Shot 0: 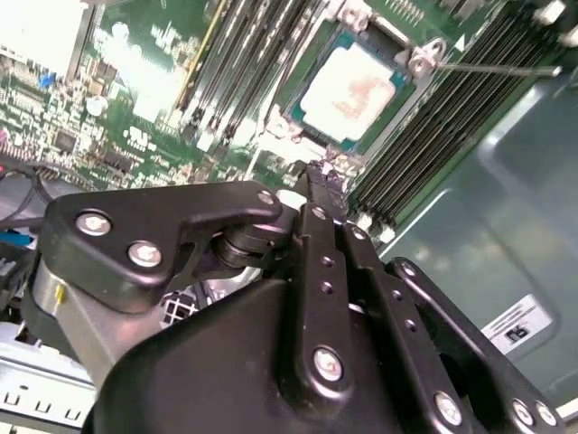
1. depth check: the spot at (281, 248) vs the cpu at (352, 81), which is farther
the cpu at (352, 81)
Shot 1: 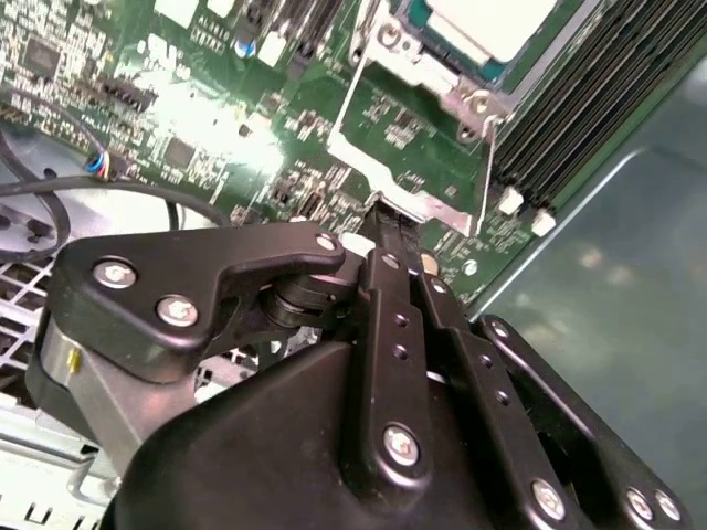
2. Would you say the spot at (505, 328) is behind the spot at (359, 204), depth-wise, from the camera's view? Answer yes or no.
no
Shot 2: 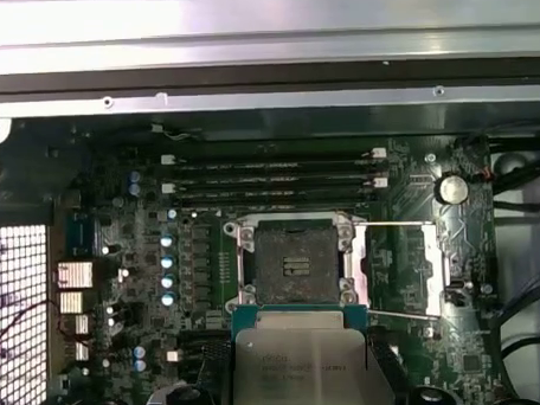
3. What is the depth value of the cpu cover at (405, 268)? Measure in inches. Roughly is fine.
13 inches
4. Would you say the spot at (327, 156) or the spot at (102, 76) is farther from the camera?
the spot at (327, 156)
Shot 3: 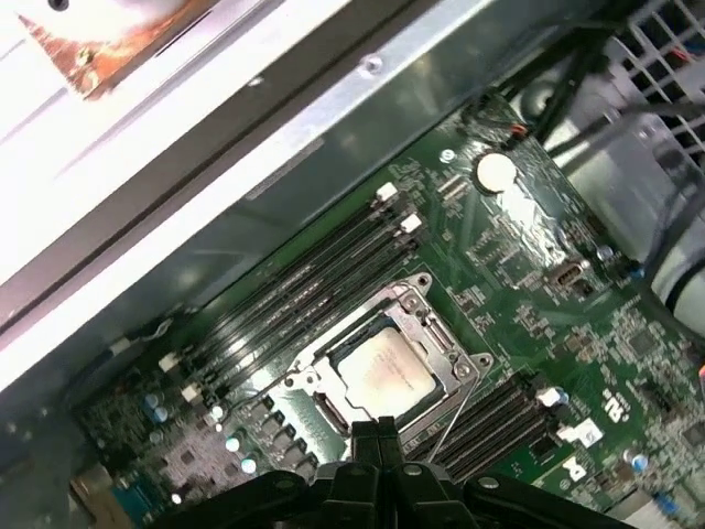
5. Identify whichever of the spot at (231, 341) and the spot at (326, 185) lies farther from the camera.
the spot at (231, 341)
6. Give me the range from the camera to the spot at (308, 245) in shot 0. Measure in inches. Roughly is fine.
4 inches
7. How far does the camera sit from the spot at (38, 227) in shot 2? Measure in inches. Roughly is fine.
12 inches
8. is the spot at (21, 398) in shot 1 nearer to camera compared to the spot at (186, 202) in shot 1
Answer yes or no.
yes
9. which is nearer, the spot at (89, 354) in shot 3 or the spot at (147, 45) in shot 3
the spot at (89, 354) in shot 3
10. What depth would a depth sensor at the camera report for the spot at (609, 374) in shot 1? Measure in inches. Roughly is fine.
6 inches
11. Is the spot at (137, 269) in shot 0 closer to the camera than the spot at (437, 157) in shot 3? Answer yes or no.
yes
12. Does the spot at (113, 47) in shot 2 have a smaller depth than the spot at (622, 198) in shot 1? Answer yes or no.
no
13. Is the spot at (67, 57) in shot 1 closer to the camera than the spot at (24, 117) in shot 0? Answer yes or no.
yes
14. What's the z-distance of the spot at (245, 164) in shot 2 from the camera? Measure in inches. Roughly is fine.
13 inches
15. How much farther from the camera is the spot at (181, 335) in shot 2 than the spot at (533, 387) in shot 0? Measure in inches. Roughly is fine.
10 inches
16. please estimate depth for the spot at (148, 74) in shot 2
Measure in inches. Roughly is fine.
8 inches
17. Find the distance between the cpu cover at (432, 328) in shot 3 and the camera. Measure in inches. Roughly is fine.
9 inches
